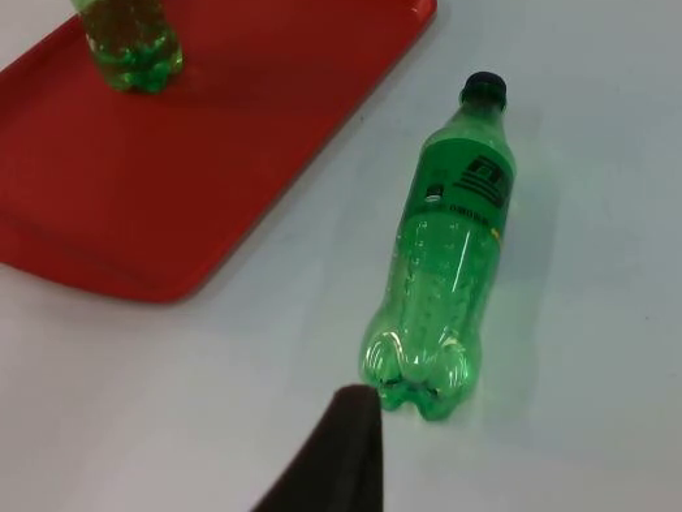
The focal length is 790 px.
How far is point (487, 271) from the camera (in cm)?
44.0
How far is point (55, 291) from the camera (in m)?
0.488
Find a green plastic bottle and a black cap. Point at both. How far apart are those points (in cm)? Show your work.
Green plastic bottle: pixel (445, 246), depth: about 42.6 cm
Black cap: pixel (486, 87), depth: about 53.0 cm
Offset across the image: about 10.8 cm
Depth offset = 53.0 - 42.6 = 10.4 cm
Total distance = sqrt(offset across the image^2 + depth offset^2) = sqrt(10.8^2 + 10.4^2) = 15.0 cm
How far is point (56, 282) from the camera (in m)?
0.469
